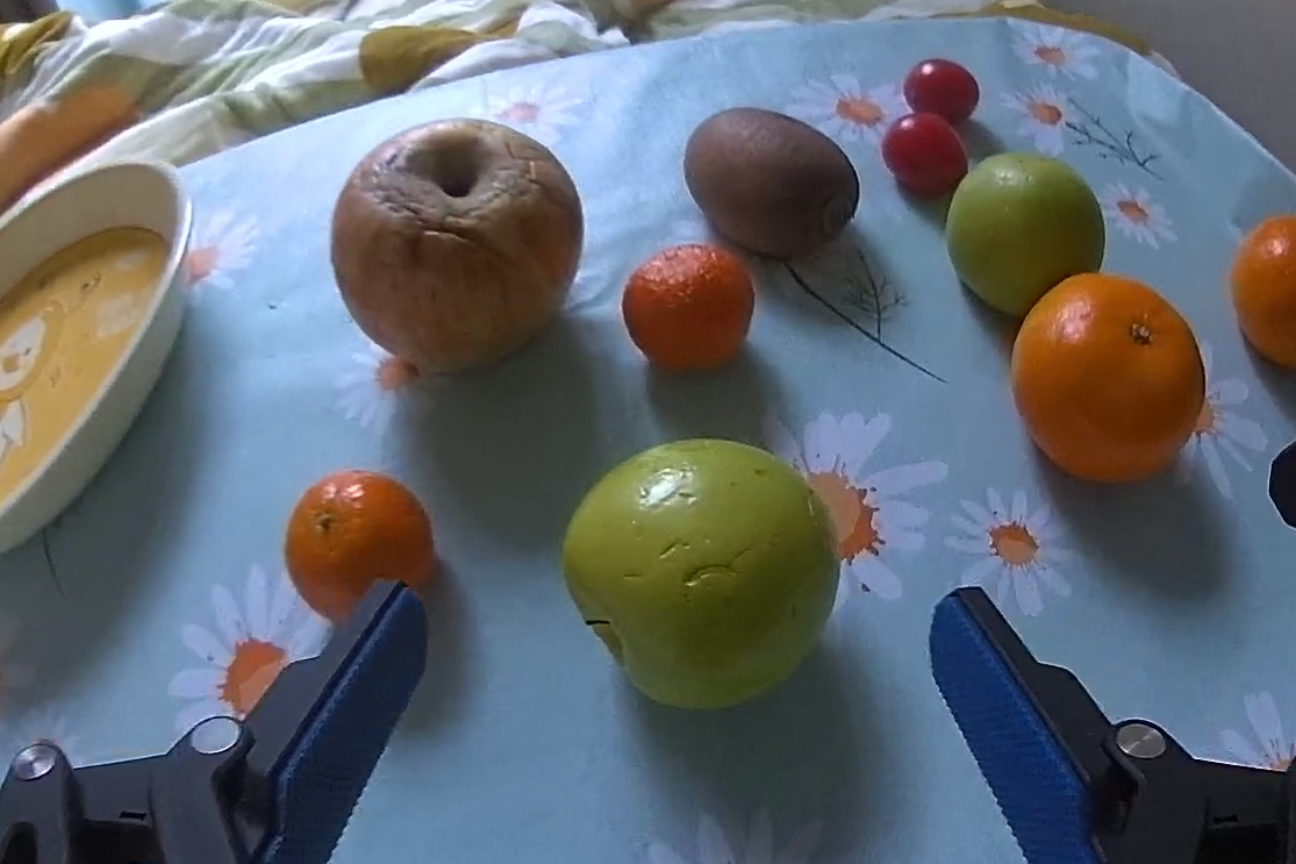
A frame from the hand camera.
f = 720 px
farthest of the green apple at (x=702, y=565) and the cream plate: cream plate
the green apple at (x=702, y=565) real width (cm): 4.8
